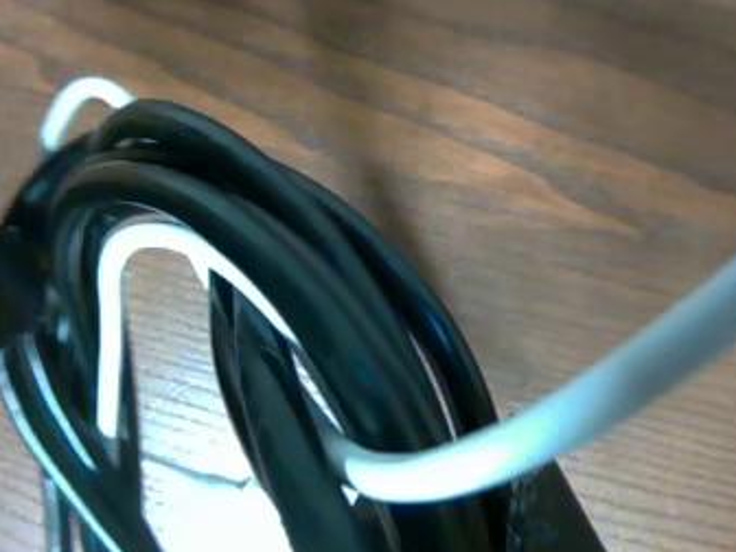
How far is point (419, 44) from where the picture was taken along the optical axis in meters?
0.23

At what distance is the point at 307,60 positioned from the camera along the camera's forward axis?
0.24 meters

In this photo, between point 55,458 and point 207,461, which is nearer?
point 55,458

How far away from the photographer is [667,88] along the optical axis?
0.707 feet

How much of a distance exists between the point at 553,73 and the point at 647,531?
0.487ft

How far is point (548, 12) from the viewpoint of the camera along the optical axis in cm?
22.2

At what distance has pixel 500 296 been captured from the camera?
0.23 metres

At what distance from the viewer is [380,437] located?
0.09m

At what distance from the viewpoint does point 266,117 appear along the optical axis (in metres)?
0.24

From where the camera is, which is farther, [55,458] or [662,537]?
[662,537]

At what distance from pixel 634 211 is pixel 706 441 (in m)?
0.08

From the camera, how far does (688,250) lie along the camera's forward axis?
0.21 meters

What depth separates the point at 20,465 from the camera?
0.26 m

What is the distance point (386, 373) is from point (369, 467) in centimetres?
1.3

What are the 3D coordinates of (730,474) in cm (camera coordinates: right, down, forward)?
(11.3, 6.2, 21.3)

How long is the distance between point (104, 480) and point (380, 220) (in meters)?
0.12

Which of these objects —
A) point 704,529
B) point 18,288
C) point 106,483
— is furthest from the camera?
point 704,529

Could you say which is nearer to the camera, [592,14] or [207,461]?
[592,14]

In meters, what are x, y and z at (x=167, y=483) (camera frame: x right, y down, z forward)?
(-0.065, 0.069, 0.247)

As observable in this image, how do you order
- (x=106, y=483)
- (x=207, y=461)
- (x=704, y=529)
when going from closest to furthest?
1. (x=106, y=483)
2. (x=704, y=529)
3. (x=207, y=461)

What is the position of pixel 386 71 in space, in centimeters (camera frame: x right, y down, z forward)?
(0.7, -6.7, 23.2)

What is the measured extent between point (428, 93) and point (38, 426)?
0.497 ft

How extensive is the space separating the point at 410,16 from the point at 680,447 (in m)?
0.16
